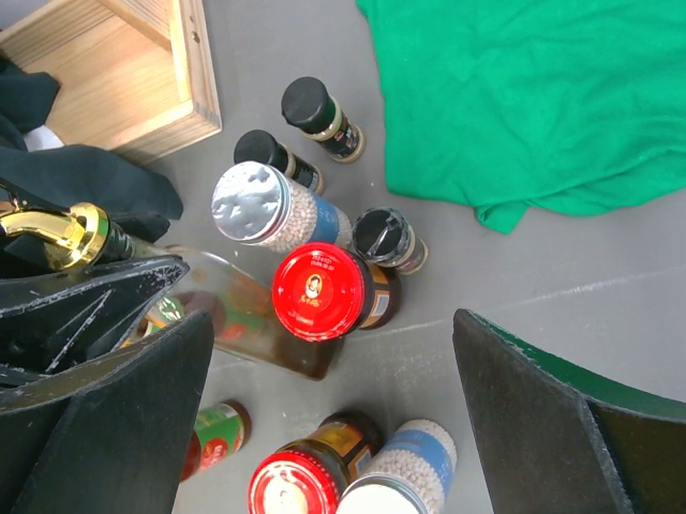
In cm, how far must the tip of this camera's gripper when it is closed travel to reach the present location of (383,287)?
18.5

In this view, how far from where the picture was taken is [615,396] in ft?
0.238

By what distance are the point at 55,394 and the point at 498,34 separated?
0.419 metres

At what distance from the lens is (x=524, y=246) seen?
363mm

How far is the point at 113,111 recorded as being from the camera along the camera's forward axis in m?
0.548

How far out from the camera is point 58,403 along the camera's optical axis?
0.233ft

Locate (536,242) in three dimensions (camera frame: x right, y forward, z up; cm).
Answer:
(16.7, 36.0, 1.6)

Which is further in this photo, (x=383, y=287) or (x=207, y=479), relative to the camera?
(x=207, y=479)

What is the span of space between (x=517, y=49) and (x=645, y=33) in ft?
0.316

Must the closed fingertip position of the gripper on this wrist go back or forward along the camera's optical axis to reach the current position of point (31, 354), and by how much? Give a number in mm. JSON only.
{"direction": "forward", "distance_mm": 41}

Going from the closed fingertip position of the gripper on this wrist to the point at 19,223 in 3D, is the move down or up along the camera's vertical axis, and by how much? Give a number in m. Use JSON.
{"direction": "up", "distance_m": 0.038}

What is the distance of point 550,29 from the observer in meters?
0.362

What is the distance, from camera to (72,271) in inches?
7.78

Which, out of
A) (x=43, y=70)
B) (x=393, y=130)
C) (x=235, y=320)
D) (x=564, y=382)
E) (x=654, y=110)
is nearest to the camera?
(x=564, y=382)

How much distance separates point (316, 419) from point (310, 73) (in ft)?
1.194

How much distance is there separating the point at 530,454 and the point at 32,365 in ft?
0.678

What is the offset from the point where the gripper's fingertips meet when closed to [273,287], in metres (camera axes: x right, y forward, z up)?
(-0.044, 0.144, 0.001)

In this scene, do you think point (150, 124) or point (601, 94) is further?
point (150, 124)

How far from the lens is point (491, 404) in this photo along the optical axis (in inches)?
4.31

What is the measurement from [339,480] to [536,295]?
0.219 m

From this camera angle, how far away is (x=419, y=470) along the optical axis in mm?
275

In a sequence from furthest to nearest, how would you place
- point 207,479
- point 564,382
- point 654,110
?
1. point 207,479
2. point 654,110
3. point 564,382

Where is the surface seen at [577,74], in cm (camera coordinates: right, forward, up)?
(19.6, 34.6, 15.5)

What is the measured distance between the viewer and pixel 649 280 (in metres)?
0.329

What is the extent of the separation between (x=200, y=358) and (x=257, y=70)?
42.9 centimetres

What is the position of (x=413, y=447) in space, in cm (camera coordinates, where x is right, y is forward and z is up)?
(5.1, 30.4, -13.6)

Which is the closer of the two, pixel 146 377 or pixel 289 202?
pixel 146 377
